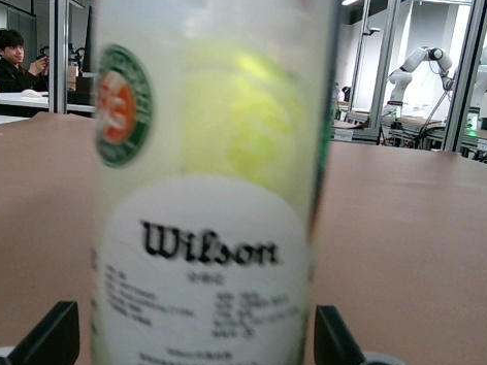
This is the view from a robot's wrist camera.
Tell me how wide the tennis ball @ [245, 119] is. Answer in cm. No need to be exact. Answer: Approximately 3 centimetres.
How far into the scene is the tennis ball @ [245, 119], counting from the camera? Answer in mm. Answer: Approximately 95 millimetres.
